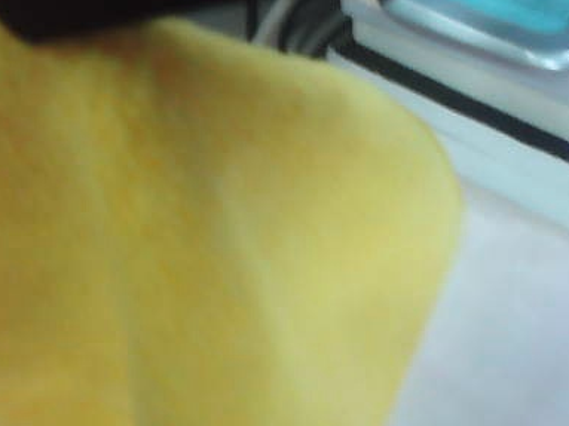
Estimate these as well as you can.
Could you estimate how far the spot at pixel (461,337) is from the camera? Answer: Roughly 36.4 cm from the viewpoint.
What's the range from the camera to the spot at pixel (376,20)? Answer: Depth: 44.9 cm.
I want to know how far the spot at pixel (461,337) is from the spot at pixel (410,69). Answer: They're about 18.8 cm apart.
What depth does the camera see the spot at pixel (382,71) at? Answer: Close to 45.7 cm.
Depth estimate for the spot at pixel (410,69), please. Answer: Approximately 45.3 cm.
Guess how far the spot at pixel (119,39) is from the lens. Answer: That's 8.1 cm.
